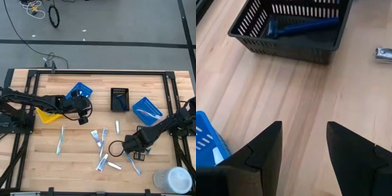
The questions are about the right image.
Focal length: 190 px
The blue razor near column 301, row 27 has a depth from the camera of 301 millimeters.
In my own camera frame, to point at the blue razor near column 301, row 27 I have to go up.
